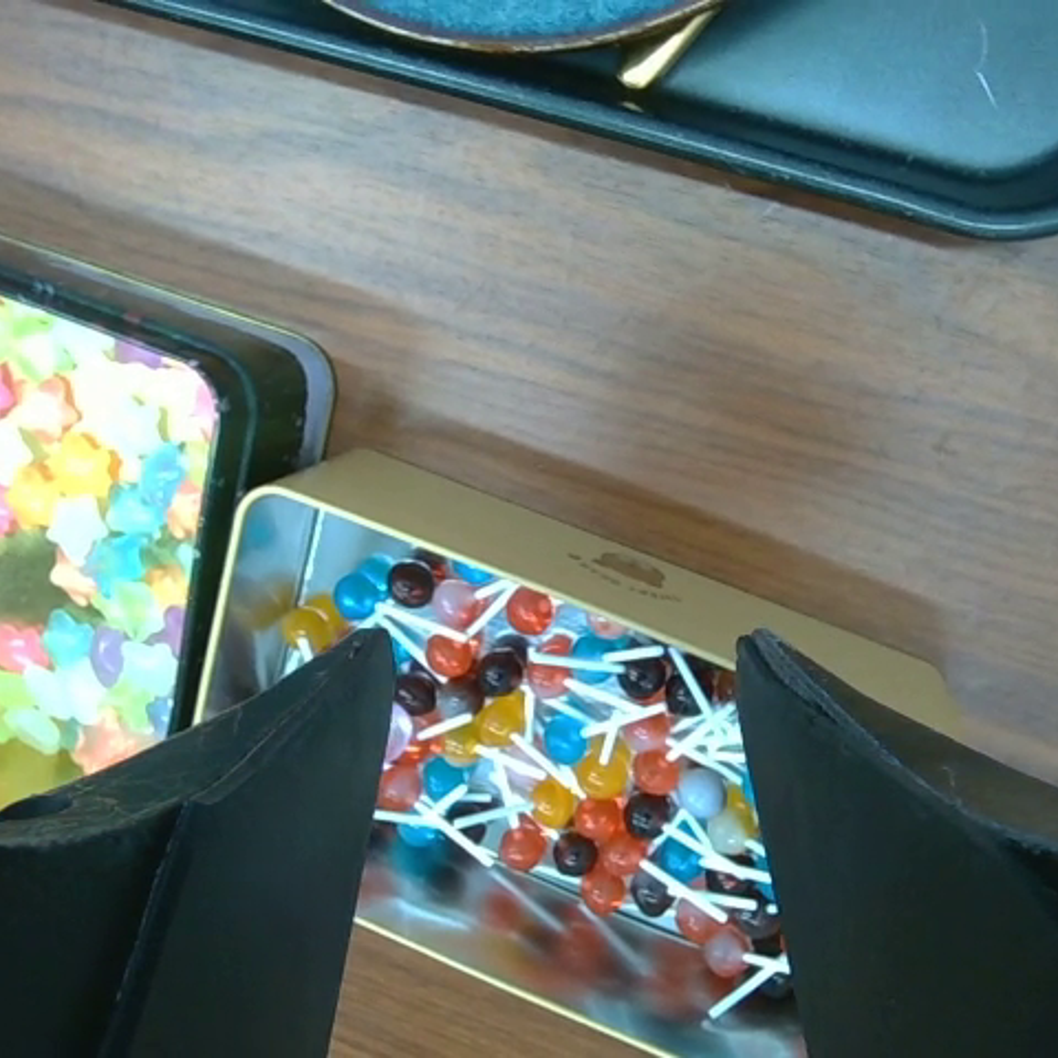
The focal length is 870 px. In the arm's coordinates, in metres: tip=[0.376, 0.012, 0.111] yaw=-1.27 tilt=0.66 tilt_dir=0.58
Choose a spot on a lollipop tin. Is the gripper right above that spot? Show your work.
Lollipop tin: at (567, 849)
Spot straight below the gripper: (638, 522)
Offset right in the image ≈ -0.018 m
Offset up in the image ≈ -0.100 m
Image right, in the arm's axes = (cos(yaw), sin(yaw)) = (cos(-1.27), sin(-1.27)) = (0.296, -0.955)
Image up, in the arm's axes = (-sin(yaw), cos(yaw)) = (0.955, 0.296)
Move = offset right * image right + offset up * image up = -0.018 * (0.296, -0.955) + (-0.100) * (0.955, 0.296) = (-0.101, -0.012) m
New position = tip + move = (0.376, 0.012) + (-0.101, -0.012) = (0.275, 0.000) m
Distance to move = sqrt((-0.101)^2 + (-0.012)^2) = 0.102 m
Lined up (within 0.02 m)? 0.102 >= 0.02, so no
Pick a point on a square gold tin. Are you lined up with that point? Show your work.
Square gold tin: at (514, 931)
Spot straight below the gripper: (638, 522)
Offset right in the image ≈ -0.033 m
Offset up in the image ≈ -0.125 m
Image right, in the arm's axes = (cos(yaw), sin(yaw)) = (cos(-1.27), sin(-1.27)) = (0.296, -0.955)
Image up, in the arm's axes = (-sin(yaw), cos(yaw)) = (0.955, 0.296)
Move = offset right * image right + offset up * image up = -0.033 * (0.296, -0.955) + (-0.125) * (0.955, 0.296) = (-0.129, -0.005) m
New position = tip + move = (0.376, 0.012) + (-0.129, -0.005) = (0.247, 0.007) m
Distance to move = sqrt((-0.129)^2 + (-0.005)^2) = 0.129 m
Lined up (within 0.02 m)? 0.129 >= 0.02, so no
